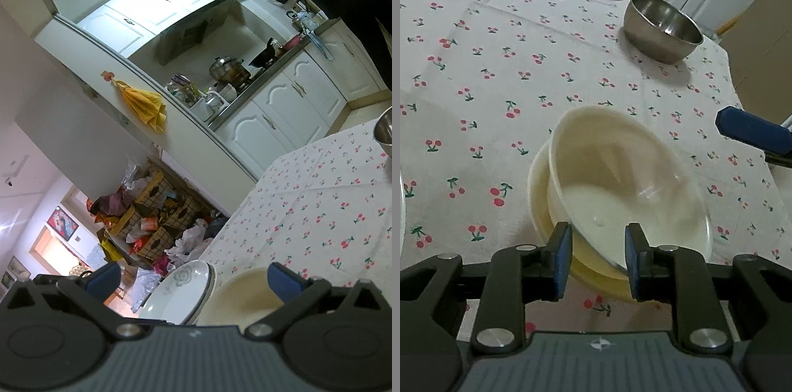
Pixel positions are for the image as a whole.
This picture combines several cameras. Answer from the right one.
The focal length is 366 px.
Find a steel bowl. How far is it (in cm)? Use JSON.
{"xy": [662, 33], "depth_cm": 34.5}
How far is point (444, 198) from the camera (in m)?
0.172
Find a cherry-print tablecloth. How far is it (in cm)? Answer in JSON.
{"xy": [453, 30], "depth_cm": 25.8}
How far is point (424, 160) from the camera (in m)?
0.179
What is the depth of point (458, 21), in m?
0.267
